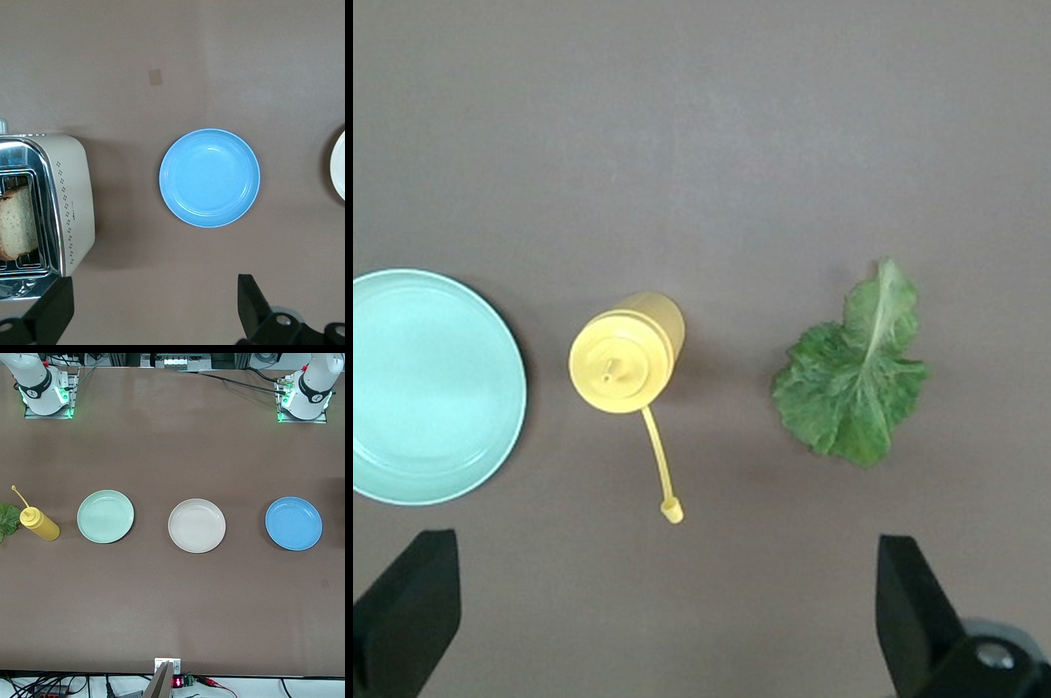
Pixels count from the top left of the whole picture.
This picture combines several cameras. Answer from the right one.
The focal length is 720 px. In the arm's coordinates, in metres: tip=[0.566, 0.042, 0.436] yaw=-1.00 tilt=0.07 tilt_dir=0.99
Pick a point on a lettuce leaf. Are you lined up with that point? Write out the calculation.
Lettuce leaf: pixel (857, 375)
Going straight down, the gripper lands at: (719, 335)
Gap right in the image ≈ 0.112 m
Gap up in the image ≈ -0.031 m
Image right, in the arm's axes = (cos(yaw), sin(yaw)) = (cos(-1.00), sin(-1.00)) = (0.540, -0.841)
Image up, in the arm's axes = (-sin(yaw), cos(yaw)) = (0.841, 0.540)
Move = gap right · image right + gap up · image up = 0.112 · (0.540, -0.841) + (-0.031) · (0.841, 0.540) = (0.034, -0.111) m
Target = tip + move = (0.566, 0.042) + (0.034, -0.111) = (0.600, -0.069) m
Distance to move = √(0.034² + (-0.111)²) = 0.116 m
Lined up (within 0.02 m)? 0.116 ≥ 0.02, so no
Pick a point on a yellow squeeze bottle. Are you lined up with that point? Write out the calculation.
Yellow squeeze bottle: pixel (628, 356)
Going straight down, the gripper lands at: (719, 335)
Gap right in the image ≈ -0.050 m
Gap up in the image ≈ 0.008 m, after correcting for the viewing angle (in raw pixels, the point is below the landing spot)
Image right, in the arm's axes = (cos(yaw), sin(yaw)) = (cos(-1.00), sin(-1.00)) = (0.540, -0.841)
Image up, in the arm's axes = (-sin(yaw), cos(yaw)) = (0.841, 0.540)
Move = gap right · image right + gap up · image up = -0.050 · (0.540, -0.841) + 0.008 · (0.841, 0.540) = (-0.020, 0.046) m
Target = tip + move = (0.566, 0.042) + (-0.020, 0.046) = (0.546, 0.088) m
Distance to move = √((-0.020)² + 0.046²) = 0.050 m
Lined up (within 0.02 m)? 0.050 ≥ 0.02, so no
